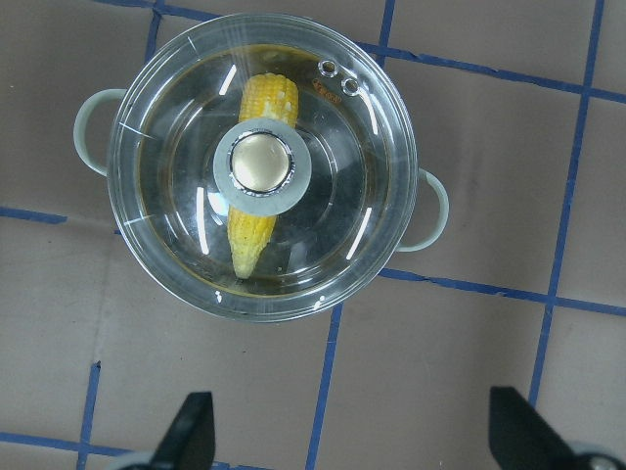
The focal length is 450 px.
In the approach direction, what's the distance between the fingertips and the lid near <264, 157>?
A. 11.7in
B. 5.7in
B.
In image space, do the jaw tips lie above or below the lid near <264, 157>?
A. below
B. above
A.
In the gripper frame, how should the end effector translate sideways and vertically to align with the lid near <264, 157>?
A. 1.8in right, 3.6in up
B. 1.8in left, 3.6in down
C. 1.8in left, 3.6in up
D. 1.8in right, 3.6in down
C.
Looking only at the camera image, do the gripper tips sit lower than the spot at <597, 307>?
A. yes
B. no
A.
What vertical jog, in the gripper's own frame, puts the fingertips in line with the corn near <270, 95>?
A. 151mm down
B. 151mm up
B.
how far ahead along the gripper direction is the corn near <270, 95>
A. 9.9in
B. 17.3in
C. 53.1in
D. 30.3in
A.
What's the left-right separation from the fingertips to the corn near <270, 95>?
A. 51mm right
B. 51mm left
B.
